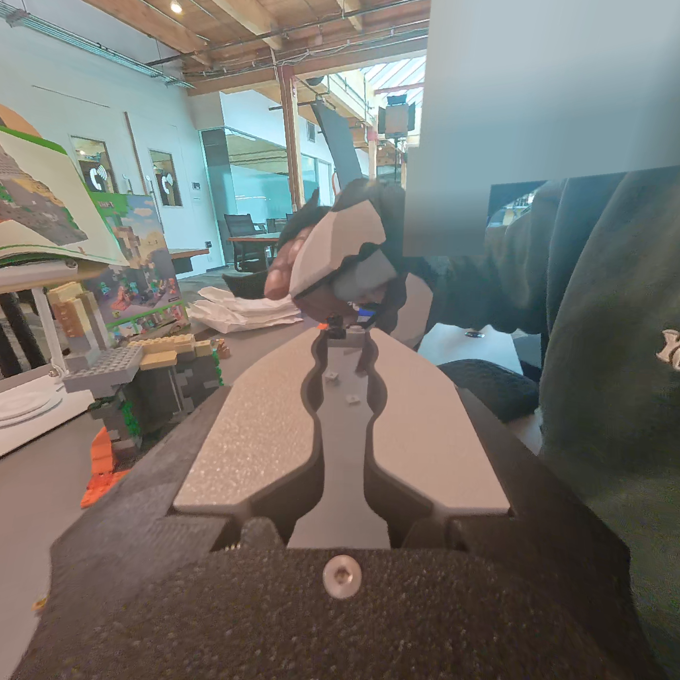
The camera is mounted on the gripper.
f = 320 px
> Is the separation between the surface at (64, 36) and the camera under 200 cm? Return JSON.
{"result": false}
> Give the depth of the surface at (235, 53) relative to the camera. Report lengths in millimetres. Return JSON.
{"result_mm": 4985}
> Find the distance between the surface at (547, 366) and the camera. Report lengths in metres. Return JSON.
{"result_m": 0.256}
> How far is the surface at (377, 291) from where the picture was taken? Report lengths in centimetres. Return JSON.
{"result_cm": 23.2}
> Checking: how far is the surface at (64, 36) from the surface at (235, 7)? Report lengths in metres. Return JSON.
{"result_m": 1.929}
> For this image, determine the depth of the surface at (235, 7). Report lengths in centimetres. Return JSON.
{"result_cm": 393.8}
